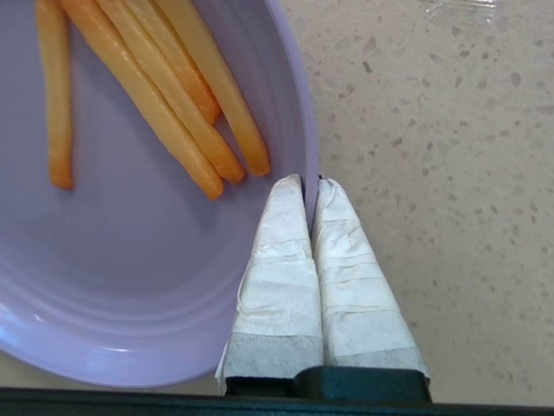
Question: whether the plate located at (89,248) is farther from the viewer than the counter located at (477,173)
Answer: Yep

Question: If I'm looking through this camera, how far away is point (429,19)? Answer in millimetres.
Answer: Roughly 123 mm.

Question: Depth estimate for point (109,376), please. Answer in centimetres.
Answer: Maybe 17.2 cm.

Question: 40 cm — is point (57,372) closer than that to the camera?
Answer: Yep

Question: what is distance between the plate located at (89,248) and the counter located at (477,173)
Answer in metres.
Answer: The distance is about 0.177 m.

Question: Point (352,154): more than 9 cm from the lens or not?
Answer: Yep

